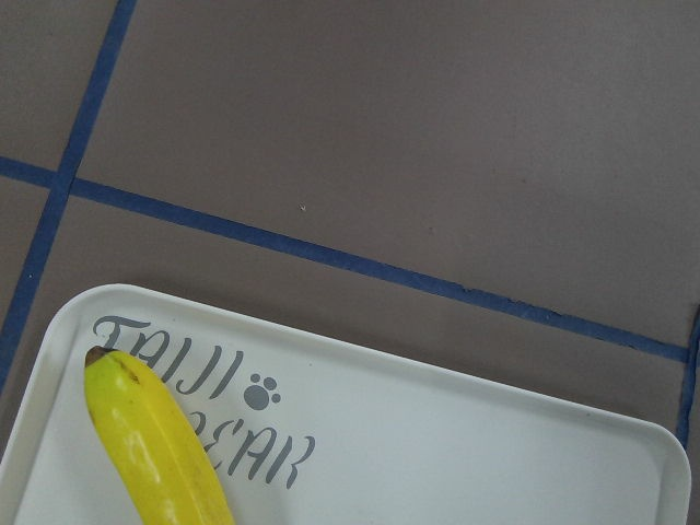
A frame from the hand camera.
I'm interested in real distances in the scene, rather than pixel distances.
Prompt: Based on this photo, what's the distance between the spot at pixel (x=428, y=313) and the spot at pixel (x=403, y=171)?
Response: 88 mm

Prompt: Estimate how far from the lens the spot at pixel (x=394, y=121) is.
Response: 315 mm

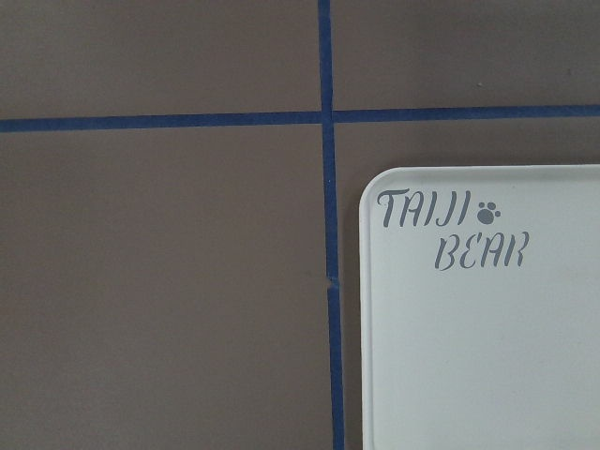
Prompt: Based on this photo, what's the distance between the spot at pixel (x=457, y=331) and the spot at pixel (x=513, y=203)?
Response: 117 mm

Prompt: Estimate how far from the lens the spot at pixel (x=206, y=290) is.
Response: 358 mm

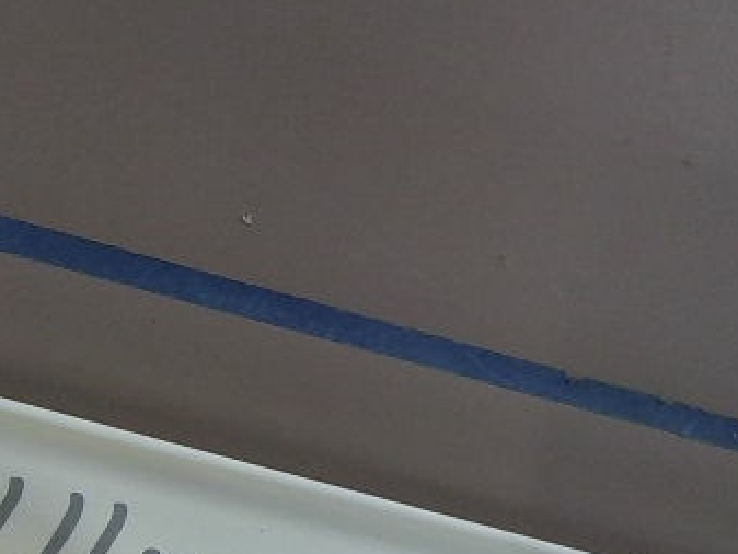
Prompt: Based on this photo, what's the distance between the spot at pixel (x=522, y=106) and the spot at pixel (x=222, y=366)?
Response: 125 mm

Prompt: Estimate how far from the lens the spot at pixel (x=393, y=513) is.
Response: 287 mm

